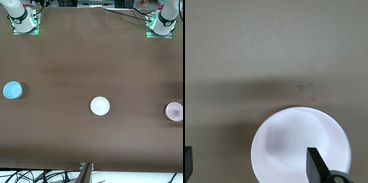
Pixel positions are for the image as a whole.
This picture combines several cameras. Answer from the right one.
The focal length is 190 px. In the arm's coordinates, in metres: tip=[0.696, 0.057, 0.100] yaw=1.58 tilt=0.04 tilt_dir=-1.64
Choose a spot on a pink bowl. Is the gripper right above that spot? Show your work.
Pink bowl: at (301, 148)
Spot straight below the gripper: (258, 115)
Gap right in the image: about 0.060 m
Gap up in the image: about -0.049 m
Image right, in the arm's axes = (cos(yaw), sin(yaw)) = (cos(1.58), sin(1.58)) = (-0.009, 1.000)
Image up, in the arm's axes = (-sin(yaw), cos(yaw)) = (-1.000, -0.009)
Move = gap right * image right + gap up * image up = 0.060 * (-0.009, 1.000) + (-0.049) * (-1.000, -0.009) = (0.048, 0.060) m
New position = tip + move = (0.696, 0.057) + (0.048, 0.060) = (0.744, 0.117) m
Distance to move = sqrt(0.048^2 + 0.060^2) = 0.077 m
Lined up (within 0.02 m)? 0.077 >= 0.02, so no
